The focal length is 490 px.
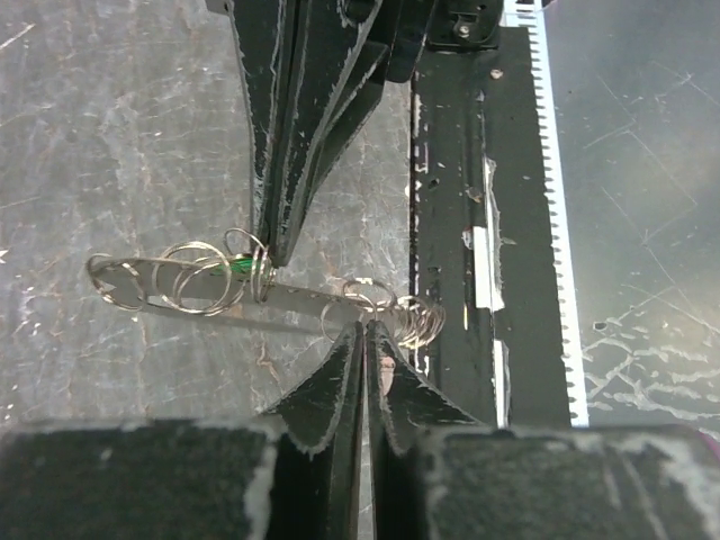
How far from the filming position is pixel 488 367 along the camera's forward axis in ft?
1.190

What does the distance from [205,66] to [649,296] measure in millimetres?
439

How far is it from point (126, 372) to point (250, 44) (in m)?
0.309

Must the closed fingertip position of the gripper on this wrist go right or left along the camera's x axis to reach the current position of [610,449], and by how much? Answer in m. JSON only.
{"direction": "right", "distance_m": 0.016}

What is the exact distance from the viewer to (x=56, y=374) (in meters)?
0.362

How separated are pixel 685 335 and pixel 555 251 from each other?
0.384 feet

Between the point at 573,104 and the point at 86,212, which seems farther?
the point at 573,104

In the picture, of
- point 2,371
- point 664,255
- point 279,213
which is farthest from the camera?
point 664,255

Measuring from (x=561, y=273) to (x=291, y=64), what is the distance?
1.054 ft

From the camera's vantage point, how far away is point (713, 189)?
41.3 centimetres

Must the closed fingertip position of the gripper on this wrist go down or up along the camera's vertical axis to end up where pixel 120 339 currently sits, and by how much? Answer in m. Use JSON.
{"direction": "down", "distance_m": 0.033}

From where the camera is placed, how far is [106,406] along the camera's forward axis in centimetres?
35.5

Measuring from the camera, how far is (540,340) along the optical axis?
367 millimetres

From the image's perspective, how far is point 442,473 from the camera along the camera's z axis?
0.106 feet

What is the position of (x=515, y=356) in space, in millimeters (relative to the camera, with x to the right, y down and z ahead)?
(118, 65, 364)

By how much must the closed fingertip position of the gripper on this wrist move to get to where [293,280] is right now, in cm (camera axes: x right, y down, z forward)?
(-5.4, -1.1, 23.8)

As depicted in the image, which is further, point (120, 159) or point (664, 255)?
point (120, 159)

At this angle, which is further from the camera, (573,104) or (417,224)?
(573,104)

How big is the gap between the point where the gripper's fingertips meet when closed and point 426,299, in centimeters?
23.9

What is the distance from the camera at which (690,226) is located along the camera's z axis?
40.1 cm

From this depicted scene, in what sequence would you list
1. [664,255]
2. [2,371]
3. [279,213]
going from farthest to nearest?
[664,255] → [2,371] → [279,213]

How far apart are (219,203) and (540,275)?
0.270 m

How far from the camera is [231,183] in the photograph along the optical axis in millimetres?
416

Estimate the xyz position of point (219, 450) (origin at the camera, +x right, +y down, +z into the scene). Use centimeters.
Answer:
(-0.9, 1.2, 3.3)

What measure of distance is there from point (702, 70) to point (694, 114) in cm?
5.4

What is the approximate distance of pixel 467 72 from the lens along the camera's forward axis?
1.494 ft

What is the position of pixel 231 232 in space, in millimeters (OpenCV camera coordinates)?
(-103, -30, 391)
